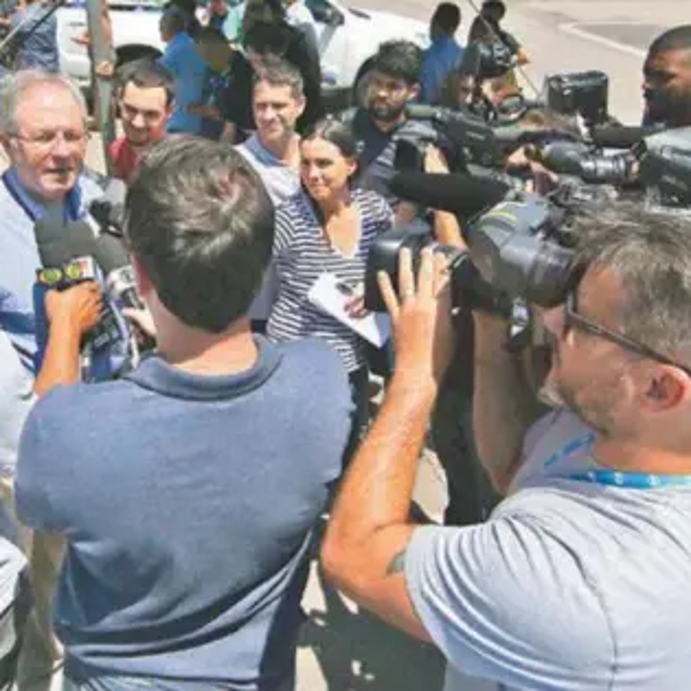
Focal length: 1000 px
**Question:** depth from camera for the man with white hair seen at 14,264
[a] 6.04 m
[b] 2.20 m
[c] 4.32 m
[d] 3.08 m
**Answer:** b

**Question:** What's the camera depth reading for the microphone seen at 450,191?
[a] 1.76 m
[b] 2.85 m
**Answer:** a

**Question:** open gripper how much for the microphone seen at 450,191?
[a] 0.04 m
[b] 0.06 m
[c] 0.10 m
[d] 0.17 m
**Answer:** b

